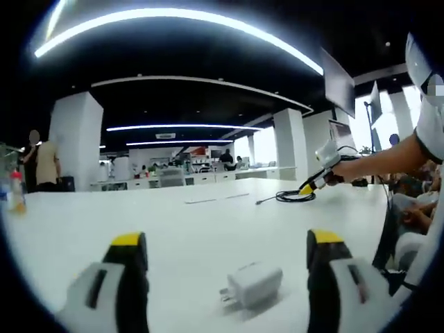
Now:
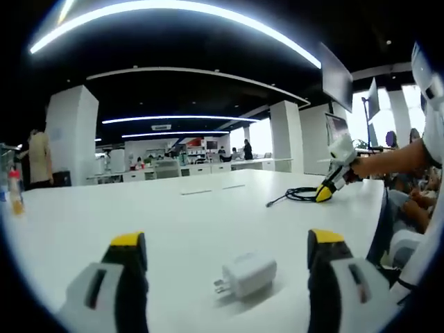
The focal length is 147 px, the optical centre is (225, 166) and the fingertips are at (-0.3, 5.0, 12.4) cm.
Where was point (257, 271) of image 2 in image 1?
[262, 281]
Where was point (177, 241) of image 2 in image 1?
[180, 250]
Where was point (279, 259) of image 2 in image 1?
[284, 267]
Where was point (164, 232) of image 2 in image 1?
[168, 240]
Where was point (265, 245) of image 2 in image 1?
[269, 253]
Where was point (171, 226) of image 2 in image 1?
[174, 235]
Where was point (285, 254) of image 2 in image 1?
[290, 262]
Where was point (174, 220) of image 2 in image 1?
[178, 229]
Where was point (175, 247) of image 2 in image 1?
[178, 255]
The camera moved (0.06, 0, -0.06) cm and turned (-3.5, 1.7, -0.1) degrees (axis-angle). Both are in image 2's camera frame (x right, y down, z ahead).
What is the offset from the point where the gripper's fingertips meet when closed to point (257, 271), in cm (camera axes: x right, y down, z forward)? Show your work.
Match in image 1: (262, 281)
Lens distortion: too large to triangulate
Depth ≈ 9.9 cm
Right of the camera ≈ 2.7 cm
Down from the camera ≈ 9.0 cm
Offset = (right, down, depth) − fingertips = (2.7, 9.0, 9.9) − (-0.3, 5.0, 12.4) = (3.0, 4.0, -2.5) cm
Would the fingertips close on that exact spot? no
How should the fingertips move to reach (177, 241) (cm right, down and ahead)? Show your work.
Match in image 1: (180, 250)
Lens distortion: too large to triangulate
Depth ≈ 22.0 cm
Right of the camera ≈ -8.3 cm
Down from the camera ≈ 13.1 cm
Offset = (right, down, depth) − fingertips = (-8.3, 13.1, 22.0) − (-0.3, 5.0, 12.4) = (-8.0, 8.1, 9.6) cm
Would the fingertips close on that exact spot? no
